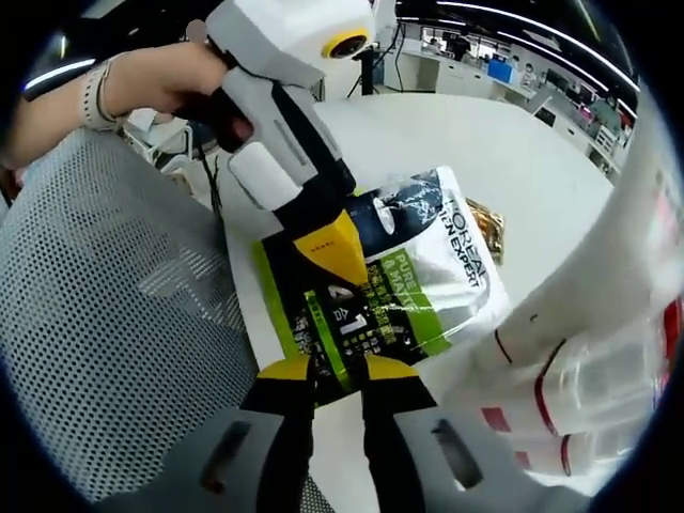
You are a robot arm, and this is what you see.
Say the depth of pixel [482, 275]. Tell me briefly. From the lens, pixel [482, 275] is about 13.5 cm away.
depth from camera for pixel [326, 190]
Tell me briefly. The depth at pixel [326, 190] is 10.1 cm.
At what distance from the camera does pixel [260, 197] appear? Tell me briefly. Along the camera's viewing axis, pixel [260, 197] is 8.6 cm out.
